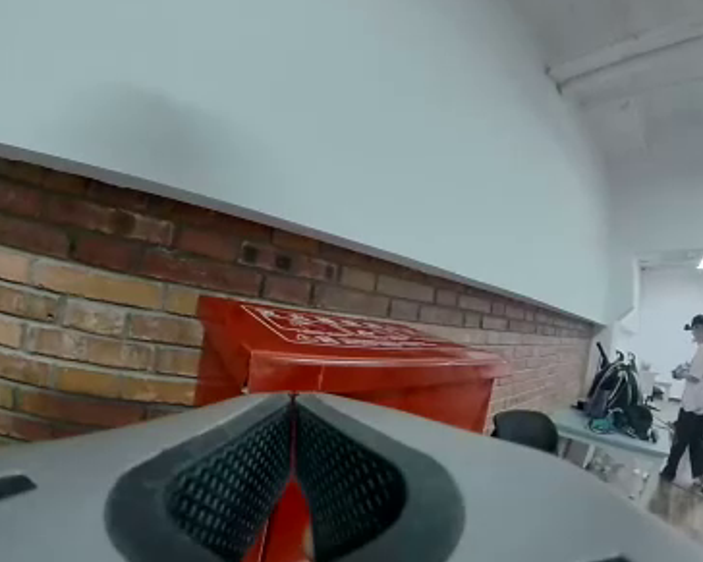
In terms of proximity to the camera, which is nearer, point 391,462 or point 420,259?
point 391,462

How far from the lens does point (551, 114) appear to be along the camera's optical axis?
4.116 feet

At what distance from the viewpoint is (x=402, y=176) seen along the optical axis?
1.938ft

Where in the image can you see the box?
(340, 338)

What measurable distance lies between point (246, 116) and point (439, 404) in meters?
0.460

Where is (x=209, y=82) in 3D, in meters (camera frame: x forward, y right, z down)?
(0.343, -0.206, -0.298)

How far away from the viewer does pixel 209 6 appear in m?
0.321

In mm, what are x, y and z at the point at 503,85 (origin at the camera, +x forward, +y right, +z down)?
(915, 594, -702)

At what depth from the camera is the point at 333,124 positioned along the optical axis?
1.575 feet

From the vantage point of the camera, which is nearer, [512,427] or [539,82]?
[512,427]

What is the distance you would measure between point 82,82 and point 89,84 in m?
0.012

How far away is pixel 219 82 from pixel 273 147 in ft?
0.445

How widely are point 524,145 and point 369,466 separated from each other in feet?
4.141

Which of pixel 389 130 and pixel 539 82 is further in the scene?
pixel 539 82

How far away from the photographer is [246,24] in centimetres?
36.4

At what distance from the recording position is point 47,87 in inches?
8.10

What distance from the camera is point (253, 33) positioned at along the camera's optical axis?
374 millimetres

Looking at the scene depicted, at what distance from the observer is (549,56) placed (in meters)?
1.391
